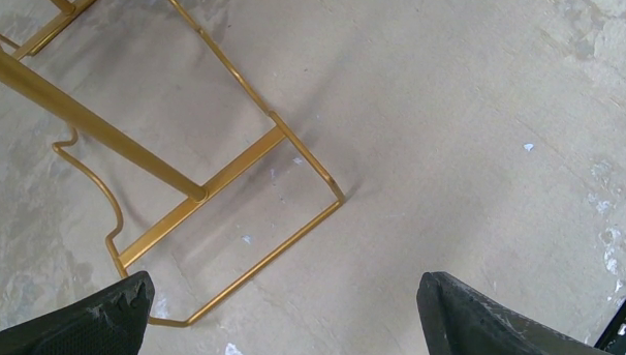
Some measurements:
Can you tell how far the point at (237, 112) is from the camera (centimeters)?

Around 37.4 cm.

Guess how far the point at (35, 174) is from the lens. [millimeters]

Around 414 mm.

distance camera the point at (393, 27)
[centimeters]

Around 35.9 cm.

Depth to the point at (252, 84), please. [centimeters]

Around 37.8 cm.

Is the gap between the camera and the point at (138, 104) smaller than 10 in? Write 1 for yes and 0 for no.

0

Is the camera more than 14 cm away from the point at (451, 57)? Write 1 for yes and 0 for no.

1

